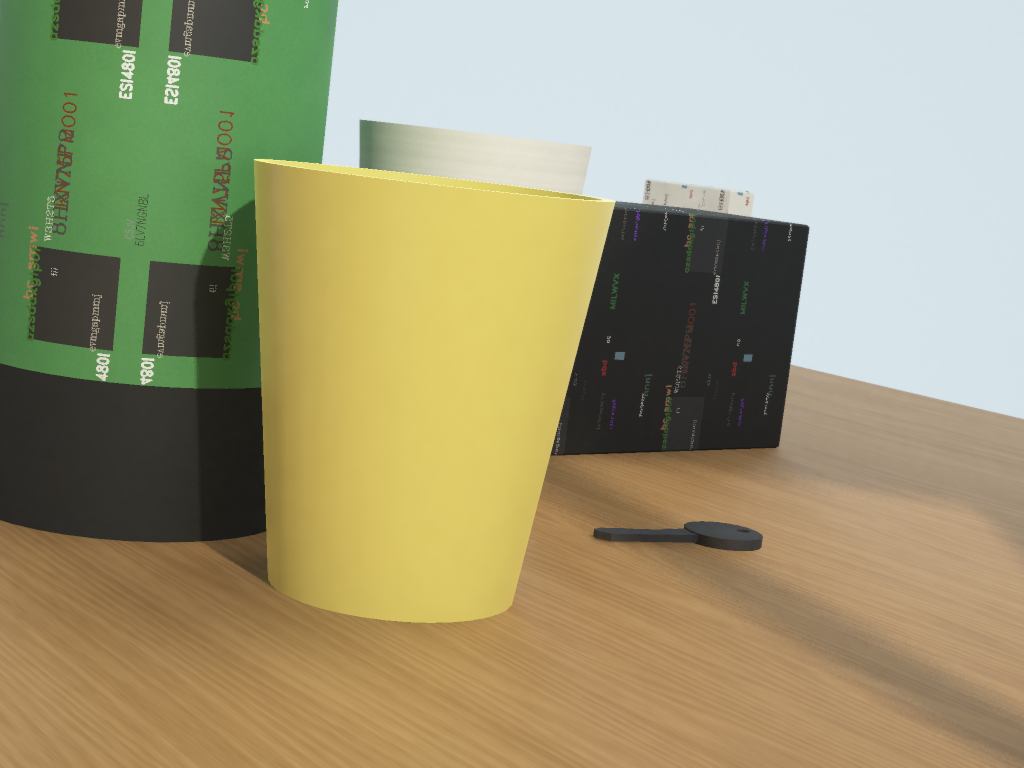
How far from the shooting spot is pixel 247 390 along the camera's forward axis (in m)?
0.444

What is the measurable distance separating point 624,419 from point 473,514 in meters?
0.264

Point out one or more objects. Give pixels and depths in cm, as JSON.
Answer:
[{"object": "cup", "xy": [412, 380], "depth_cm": 37.5}]

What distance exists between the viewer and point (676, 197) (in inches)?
151.77

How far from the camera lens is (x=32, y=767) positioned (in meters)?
0.281

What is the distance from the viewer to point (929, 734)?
354mm

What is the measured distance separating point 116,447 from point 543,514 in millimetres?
146

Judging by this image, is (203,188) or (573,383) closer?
(203,188)

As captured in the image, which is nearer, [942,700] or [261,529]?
[942,700]

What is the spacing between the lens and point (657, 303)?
64.7 cm

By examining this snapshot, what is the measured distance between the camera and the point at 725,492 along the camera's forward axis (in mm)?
596

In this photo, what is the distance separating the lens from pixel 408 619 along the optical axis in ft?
1.282

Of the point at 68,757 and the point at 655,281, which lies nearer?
the point at 68,757

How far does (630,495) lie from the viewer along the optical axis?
570mm

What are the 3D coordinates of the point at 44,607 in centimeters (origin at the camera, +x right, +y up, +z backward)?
(-10.1, -4.8, -37.0)

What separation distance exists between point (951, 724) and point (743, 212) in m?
3.445

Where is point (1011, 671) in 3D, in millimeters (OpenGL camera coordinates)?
(119, -69, -409)
